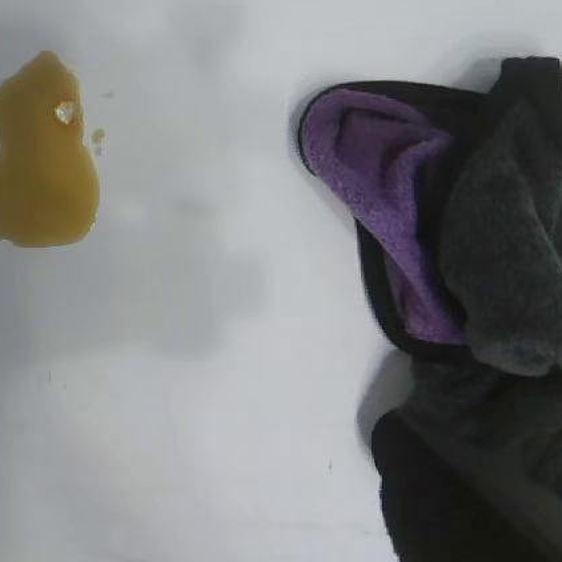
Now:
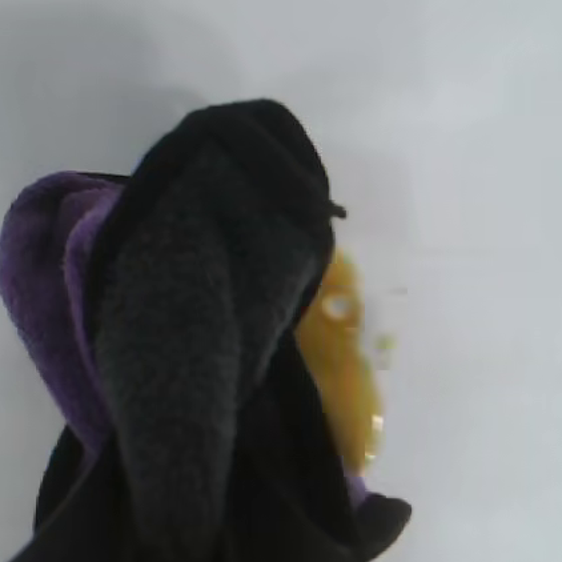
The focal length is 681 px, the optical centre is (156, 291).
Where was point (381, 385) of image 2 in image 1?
[101, 168]
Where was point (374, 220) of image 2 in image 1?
[88, 45]
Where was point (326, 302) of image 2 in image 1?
[59, 110]
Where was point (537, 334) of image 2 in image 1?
[198, 115]
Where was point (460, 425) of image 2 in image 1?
[154, 188]
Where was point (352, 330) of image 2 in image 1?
[78, 129]
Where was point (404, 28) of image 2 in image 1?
out of view
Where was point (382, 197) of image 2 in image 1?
[92, 27]
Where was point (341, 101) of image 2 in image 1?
out of view
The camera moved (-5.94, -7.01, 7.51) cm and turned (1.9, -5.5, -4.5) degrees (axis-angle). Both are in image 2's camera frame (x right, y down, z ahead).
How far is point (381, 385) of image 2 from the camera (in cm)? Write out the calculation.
Same point in image 1: (101, 168)
Lens distortion: small
With the camera's turn undone = (101, 168) rotated by (-1.9, 5.5, 4.5) degrees = (175, 190)
Shift in x = 175 - 381 = -206 px
Pixels from centre = 175 - 156 = 19 px
Depth = (focal length · move right - pixels from centre · move ahead) / shift = (681 · (-5.94) - 19 · 7.51) / (-206) = (-4045.14 - 142.69) / (-206) = -4187.83 / (-206) = 20.3 cm
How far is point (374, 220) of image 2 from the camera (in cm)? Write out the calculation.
Same point in image 1: (88, 45)
Lens distortion: small
With the camera's turn undone = (88, 45) rotated by (-1.9, 5.5, 4.5) degrees = (172, 69)
Shift in x = 172 - 374 = -202 px
Pixels from centre = 172 - 156 = 16 px
Depth = (focal length · move right - pixels from centre · move ahead) / shift = (681 · (-5.94) - 16 · 7.51) / (-202) = (-4045.14 - 120.16) / (-202) = -4165.3 / (-202) = 20.6 cm
